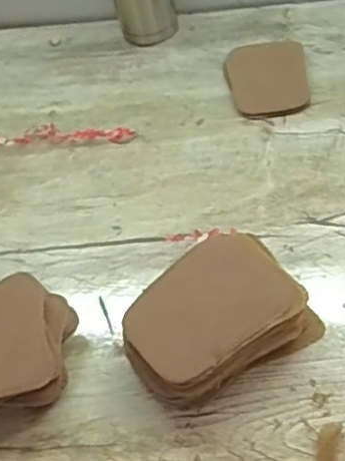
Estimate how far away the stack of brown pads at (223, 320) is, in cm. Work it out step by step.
Endpoints: (132, 368), (295, 279)
Actual size ~ 14.2 cm
Size in pixels = sqrt((295 - 132)**2 + (368 - 279)**2) = 186 px
Focal length ~ 610 px
Depth = focal length * actual size / size in pixels = 610 * 14.2 / 186 = 46.6 cm
